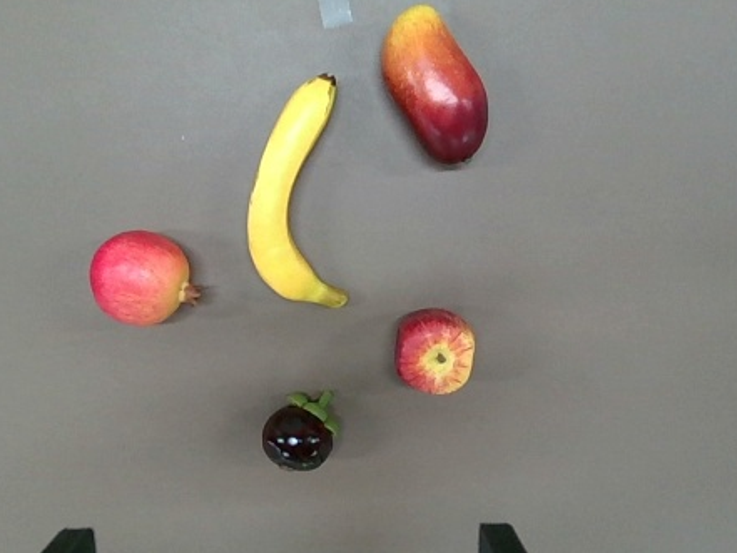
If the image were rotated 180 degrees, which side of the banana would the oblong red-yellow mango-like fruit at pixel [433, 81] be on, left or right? left
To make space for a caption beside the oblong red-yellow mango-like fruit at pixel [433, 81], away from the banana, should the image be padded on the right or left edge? right
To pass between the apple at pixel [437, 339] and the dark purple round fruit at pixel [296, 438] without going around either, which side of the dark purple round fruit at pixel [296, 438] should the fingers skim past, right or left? right
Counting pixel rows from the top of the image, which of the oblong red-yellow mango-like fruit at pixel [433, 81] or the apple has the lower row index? the oblong red-yellow mango-like fruit
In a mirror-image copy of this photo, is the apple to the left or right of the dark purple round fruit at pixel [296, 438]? left
